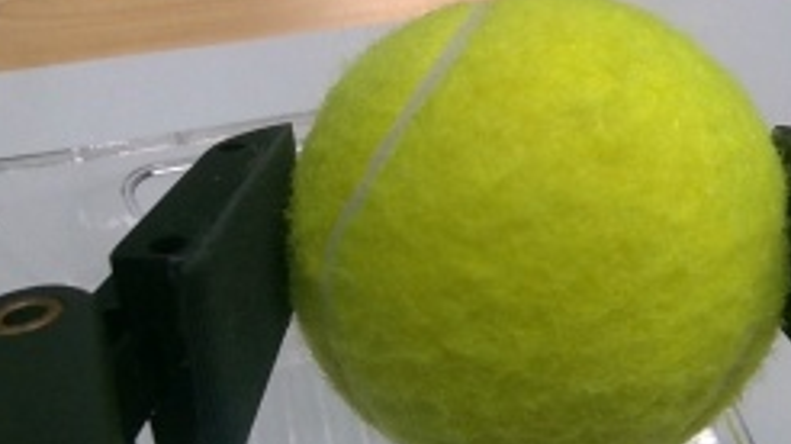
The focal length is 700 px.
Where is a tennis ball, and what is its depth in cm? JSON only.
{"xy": [538, 242], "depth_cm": 7.8}
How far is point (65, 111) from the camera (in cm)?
26.8
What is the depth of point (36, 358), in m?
0.07
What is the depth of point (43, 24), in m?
0.32
